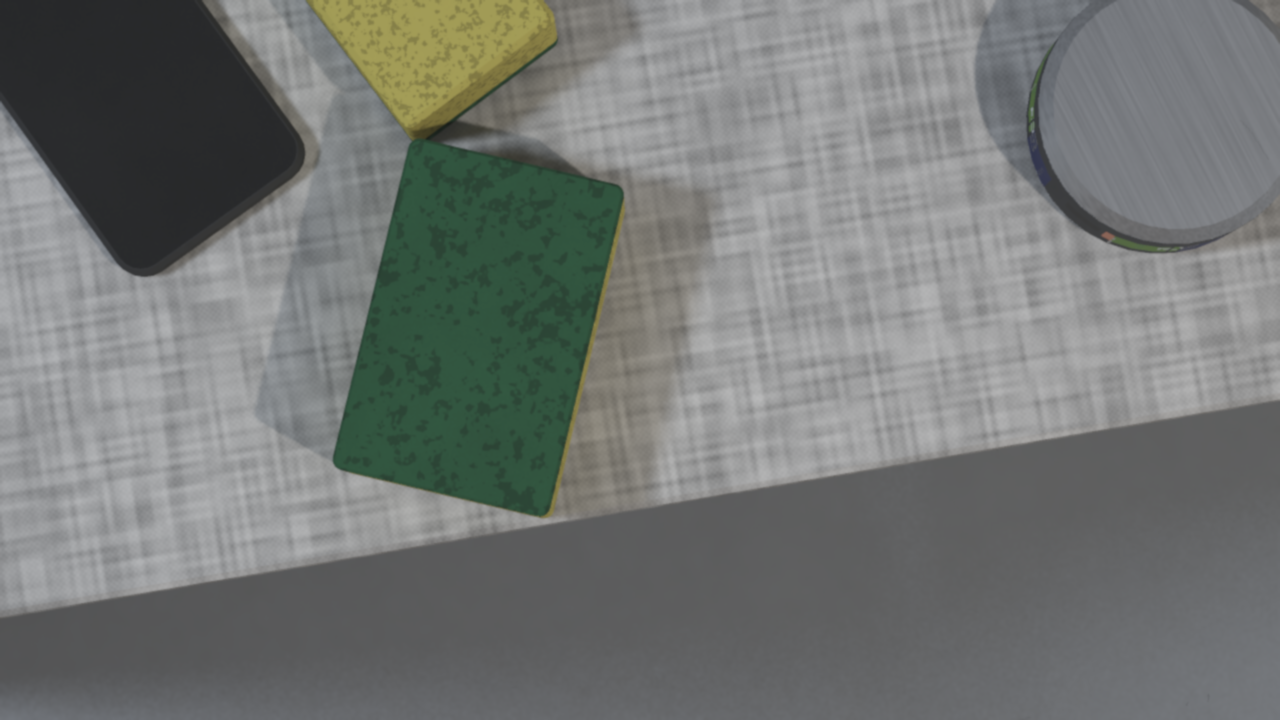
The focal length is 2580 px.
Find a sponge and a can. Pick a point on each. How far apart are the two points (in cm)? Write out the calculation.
Sponge: at (480, 328), depth: about 79.9 cm
Can: at (1159, 121), depth: about 80.8 cm
Offset across the image: about 22.2 cm
Depth offset = 80.8 - 79.9 = 0.9 cm
Total distance = sqrt(offset across the image^2 + depth offset^2) = sqrt(22.2^2 + 0.9^2) = 22.2 cm
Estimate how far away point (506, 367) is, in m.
0.798
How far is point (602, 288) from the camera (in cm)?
80.3
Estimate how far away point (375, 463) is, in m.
0.795
